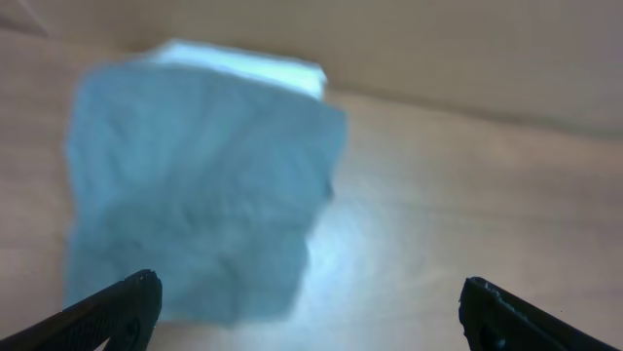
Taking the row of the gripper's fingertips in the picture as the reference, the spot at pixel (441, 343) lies below it.
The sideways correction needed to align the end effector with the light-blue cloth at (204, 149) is 10.8 cm to the left.
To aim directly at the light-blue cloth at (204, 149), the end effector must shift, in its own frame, down.
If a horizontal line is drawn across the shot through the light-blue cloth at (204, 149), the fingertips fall below it.
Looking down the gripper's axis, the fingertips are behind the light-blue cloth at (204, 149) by 22.5 cm.
